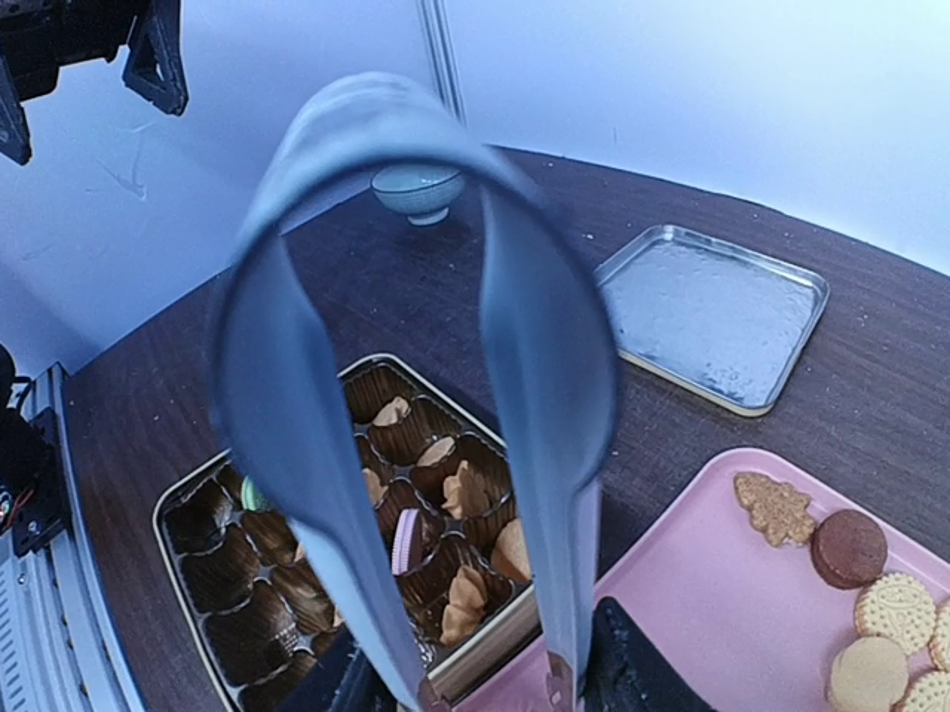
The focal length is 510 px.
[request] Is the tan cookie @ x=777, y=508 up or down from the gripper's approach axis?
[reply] down
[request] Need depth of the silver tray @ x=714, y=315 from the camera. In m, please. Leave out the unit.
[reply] 0.370
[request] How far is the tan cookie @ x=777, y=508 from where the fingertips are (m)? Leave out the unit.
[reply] 0.212
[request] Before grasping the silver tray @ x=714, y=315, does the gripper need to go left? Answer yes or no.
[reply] No.
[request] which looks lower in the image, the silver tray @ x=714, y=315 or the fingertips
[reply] The fingertips.
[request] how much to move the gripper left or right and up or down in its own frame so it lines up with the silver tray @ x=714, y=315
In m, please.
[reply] 0.181 right; 0.034 down
